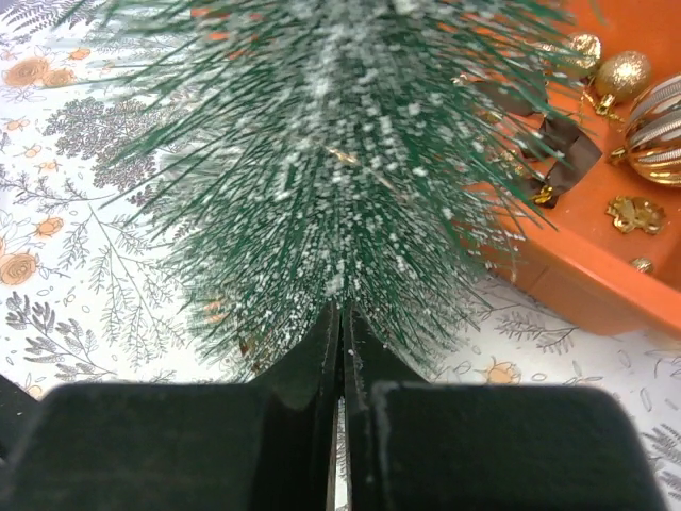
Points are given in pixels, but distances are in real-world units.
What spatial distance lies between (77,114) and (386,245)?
0.401 metres

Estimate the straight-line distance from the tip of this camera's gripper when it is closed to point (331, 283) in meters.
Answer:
0.020

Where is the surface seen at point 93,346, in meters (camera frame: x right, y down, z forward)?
(-0.172, 0.059, 0.282)

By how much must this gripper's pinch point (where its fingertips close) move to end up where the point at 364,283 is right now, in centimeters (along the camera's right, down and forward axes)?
(0.8, -1.2, -1.7)

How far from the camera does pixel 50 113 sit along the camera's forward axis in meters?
0.396

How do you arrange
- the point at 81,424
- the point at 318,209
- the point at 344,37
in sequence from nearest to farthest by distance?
1. the point at 81,424
2. the point at 344,37
3. the point at 318,209

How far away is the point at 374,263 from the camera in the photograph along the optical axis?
129 mm

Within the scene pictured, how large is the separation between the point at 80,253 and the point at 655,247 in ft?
1.368

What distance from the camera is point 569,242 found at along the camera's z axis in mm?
176

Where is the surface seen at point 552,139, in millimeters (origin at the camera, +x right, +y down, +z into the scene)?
(161, -93, 320)

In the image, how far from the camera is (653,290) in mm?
164

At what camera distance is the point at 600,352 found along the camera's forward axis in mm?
257

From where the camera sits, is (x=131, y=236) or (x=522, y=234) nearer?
(x=522, y=234)

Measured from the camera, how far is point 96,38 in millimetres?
446

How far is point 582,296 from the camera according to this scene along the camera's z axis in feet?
0.725

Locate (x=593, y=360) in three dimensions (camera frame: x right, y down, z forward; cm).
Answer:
(15.4, 6.2, 25.5)

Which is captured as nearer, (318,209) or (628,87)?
(318,209)

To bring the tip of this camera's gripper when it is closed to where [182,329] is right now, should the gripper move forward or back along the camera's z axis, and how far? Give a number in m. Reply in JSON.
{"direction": "forward", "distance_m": 0.134}

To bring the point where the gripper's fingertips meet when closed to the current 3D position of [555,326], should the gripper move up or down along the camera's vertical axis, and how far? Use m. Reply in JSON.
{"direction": "down", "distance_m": 0.023}

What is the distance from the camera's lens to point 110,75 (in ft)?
1.374

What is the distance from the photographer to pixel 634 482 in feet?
0.095

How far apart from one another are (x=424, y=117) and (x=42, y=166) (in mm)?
388

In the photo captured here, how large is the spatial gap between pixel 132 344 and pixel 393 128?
25.1 centimetres

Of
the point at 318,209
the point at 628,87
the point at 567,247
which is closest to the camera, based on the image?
the point at 318,209

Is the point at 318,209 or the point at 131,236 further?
the point at 131,236

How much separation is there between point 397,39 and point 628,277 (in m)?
0.137

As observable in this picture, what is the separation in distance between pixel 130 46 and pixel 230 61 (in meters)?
0.431
